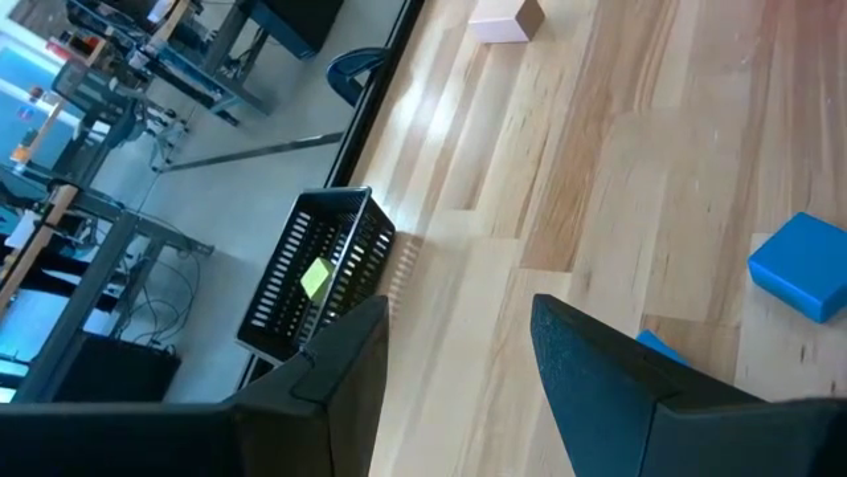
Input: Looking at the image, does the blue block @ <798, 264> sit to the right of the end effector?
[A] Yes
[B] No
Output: [A]
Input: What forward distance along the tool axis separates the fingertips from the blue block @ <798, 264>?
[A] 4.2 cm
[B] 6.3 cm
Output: [B]
